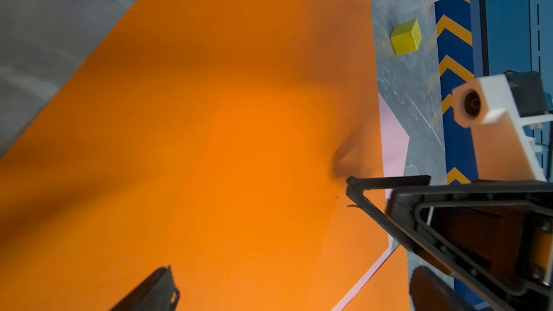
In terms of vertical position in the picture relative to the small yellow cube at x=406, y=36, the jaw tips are further down.
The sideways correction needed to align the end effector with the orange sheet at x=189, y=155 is 6 centimeters left.
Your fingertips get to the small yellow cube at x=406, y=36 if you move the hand 15 centimeters right, 5 centimeters up and 29 centimeters forward.
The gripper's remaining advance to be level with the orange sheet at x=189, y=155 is 6 centimeters.
